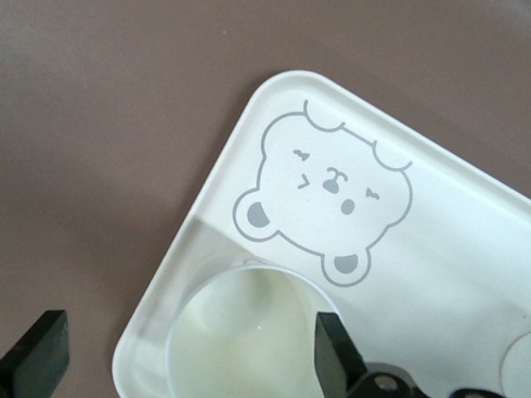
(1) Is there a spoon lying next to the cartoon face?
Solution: No, there isn't
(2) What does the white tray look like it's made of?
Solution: Probably plastic
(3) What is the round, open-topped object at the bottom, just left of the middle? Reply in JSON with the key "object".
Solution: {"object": "cup"}
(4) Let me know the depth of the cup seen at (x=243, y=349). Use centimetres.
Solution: Estimated at 23.8cm.
